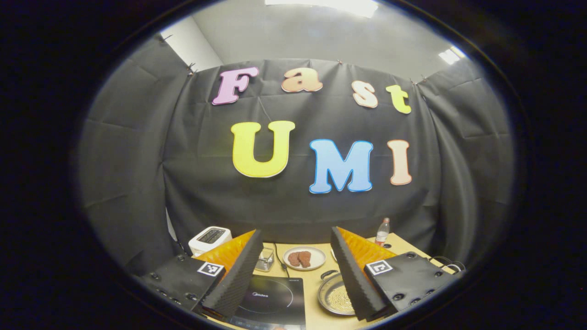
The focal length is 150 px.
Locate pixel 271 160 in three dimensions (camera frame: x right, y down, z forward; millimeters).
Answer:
(-117, -34, 754)

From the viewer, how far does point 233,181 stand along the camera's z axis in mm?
739

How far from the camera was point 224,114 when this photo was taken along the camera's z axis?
29.83 inches

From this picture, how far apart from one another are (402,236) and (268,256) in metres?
0.935

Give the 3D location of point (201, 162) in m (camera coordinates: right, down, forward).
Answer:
(-0.540, -0.029, 0.725)

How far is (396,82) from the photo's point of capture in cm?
80.6

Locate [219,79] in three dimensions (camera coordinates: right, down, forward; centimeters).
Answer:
(-52.6, -69.9, 75.9)

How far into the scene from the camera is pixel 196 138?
2.385 feet

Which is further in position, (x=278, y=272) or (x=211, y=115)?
(x=211, y=115)

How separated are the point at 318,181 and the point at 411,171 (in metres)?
0.650

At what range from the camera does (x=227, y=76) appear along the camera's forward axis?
0.776 meters

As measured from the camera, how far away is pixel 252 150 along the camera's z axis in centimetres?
75.0

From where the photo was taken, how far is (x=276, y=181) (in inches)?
29.54

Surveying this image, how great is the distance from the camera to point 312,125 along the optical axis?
2.536 feet

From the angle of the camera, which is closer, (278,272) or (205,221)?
(278,272)

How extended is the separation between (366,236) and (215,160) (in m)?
1.053

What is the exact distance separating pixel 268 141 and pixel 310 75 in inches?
24.11

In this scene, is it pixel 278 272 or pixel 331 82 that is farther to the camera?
pixel 331 82

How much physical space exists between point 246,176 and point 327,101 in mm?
679

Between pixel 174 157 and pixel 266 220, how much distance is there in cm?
73.5

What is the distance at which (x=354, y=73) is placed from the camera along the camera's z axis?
80.9 cm
